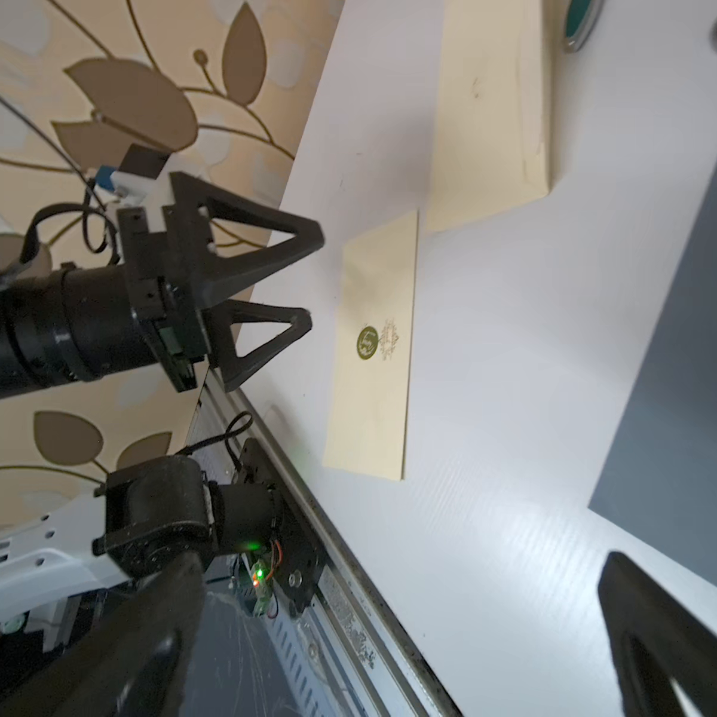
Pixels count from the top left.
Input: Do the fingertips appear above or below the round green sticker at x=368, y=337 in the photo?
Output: below
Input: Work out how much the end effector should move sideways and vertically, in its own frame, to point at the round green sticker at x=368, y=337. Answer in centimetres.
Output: left by 2.8, down by 6.8
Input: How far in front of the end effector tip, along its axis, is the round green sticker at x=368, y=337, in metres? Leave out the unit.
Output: 0.279
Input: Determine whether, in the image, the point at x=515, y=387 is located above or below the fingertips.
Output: above
